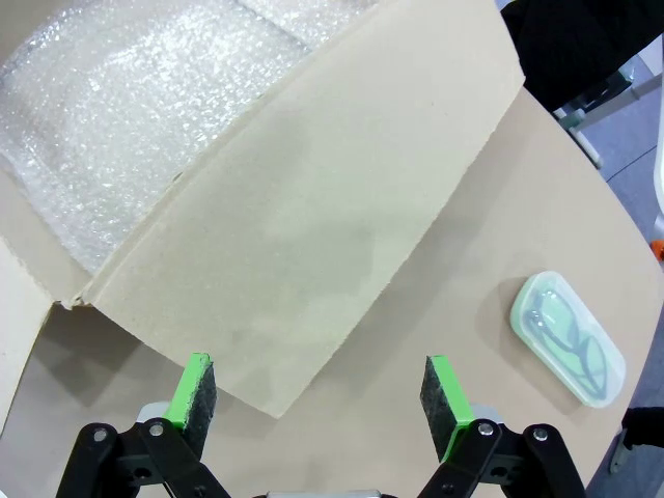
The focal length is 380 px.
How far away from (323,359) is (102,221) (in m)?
0.168

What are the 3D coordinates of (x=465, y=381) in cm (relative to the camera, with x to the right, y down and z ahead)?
(10.1, 9.6, 26.4)

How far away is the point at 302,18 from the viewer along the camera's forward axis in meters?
0.257

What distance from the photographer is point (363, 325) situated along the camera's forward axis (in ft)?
0.827

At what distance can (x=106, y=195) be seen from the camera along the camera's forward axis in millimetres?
217

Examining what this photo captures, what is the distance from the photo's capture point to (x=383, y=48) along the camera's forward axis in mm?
176

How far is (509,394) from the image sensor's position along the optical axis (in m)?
0.271

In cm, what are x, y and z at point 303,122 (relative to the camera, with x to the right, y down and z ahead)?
(-1.3, -6.1, 16.3)

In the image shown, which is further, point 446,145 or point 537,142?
point 537,142

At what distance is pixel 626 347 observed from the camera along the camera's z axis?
0.308m

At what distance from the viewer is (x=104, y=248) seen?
21.2 centimetres

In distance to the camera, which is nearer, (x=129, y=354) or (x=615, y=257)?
(x=129, y=354)

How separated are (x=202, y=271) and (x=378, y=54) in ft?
0.454

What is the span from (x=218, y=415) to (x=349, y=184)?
6.74 inches

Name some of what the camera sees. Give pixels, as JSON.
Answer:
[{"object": "mint green glasses pack", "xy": [568, 337]}]

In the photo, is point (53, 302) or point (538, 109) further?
point (538, 109)

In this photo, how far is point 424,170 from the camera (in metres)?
0.210

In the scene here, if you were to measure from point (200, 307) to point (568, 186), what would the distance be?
32.9 centimetres
